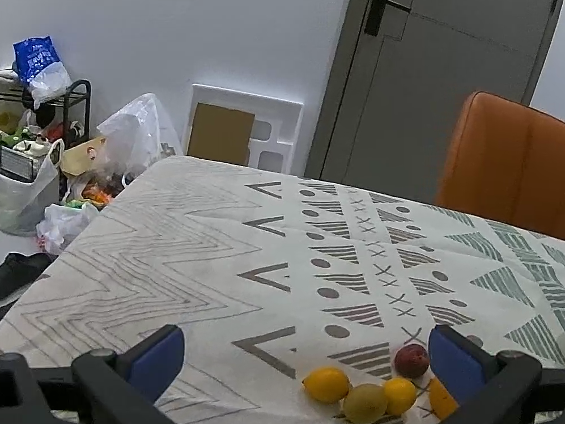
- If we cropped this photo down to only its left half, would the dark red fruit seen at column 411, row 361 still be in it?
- no
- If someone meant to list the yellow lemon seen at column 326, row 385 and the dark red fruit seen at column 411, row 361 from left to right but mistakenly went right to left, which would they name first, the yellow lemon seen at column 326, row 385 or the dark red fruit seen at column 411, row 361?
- the dark red fruit
